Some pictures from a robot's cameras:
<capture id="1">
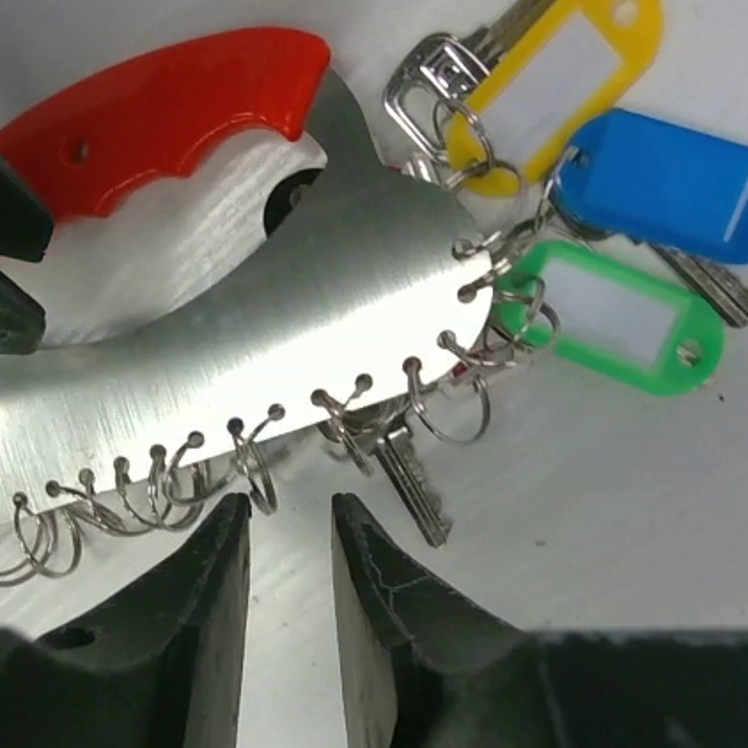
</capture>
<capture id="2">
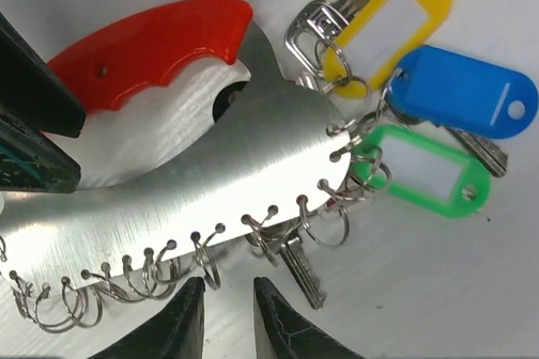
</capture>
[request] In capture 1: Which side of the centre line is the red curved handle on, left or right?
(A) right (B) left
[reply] B
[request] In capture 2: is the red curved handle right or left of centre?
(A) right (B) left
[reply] B
